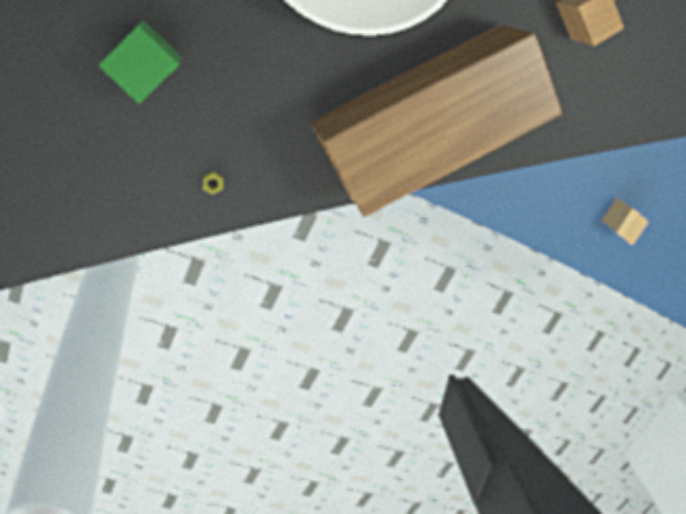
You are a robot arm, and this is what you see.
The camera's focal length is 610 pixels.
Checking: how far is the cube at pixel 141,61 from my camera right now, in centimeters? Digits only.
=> 33.0
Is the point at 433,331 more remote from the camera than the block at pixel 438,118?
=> yep
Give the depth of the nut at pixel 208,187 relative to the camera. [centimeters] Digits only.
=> 40.3
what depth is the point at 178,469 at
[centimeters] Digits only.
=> 144.8
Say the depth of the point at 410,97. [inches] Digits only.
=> 14.1
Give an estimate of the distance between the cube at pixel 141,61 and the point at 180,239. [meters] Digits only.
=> 0.138
